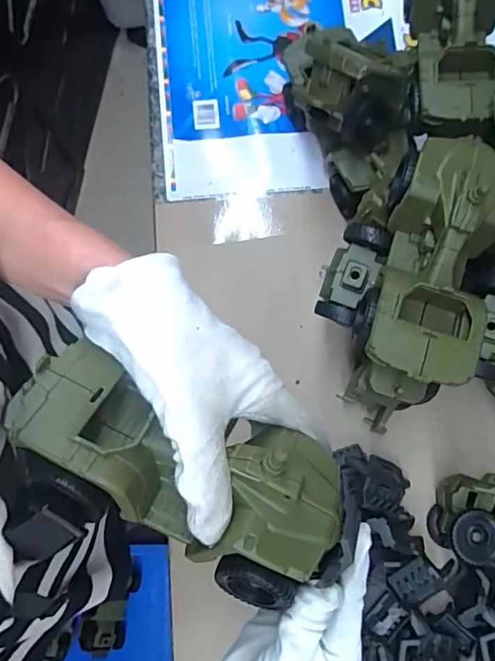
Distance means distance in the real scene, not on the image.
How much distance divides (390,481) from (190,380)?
0.28 meters

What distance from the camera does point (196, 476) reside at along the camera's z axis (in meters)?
0.26

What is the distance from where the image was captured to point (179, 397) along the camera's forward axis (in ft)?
0.87

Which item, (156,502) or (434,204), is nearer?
(156,502)

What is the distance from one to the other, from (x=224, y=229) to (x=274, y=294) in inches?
3.49

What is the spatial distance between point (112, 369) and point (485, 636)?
379 millimetres

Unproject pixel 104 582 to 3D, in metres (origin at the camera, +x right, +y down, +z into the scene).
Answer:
(-0.112, 0.199, 0.417)

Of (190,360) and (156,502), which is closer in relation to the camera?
(190,360)

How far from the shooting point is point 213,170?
58.3cm

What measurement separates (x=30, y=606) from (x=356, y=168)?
43.4 centimetres

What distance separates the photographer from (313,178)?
1.891 feet

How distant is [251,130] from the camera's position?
59.4cm

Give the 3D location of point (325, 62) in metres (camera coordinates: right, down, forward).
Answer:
(0.066, -0.225, 0.456)

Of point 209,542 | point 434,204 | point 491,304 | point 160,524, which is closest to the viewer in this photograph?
point 209,542

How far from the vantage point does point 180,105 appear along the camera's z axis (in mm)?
604

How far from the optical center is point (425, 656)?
1.352ft

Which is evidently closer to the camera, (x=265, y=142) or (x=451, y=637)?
(x=451, y=637)

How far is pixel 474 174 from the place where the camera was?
35.8cm

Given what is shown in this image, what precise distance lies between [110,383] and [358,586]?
181 millimetres

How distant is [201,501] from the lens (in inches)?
10.06

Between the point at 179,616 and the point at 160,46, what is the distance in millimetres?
601

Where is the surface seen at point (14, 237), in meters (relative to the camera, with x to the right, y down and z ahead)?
(-0.123, -0.049, 0.292)

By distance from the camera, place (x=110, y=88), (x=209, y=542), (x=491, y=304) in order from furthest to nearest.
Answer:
(x=110, y=88), (x=491, y=304), (x=209, y=542)
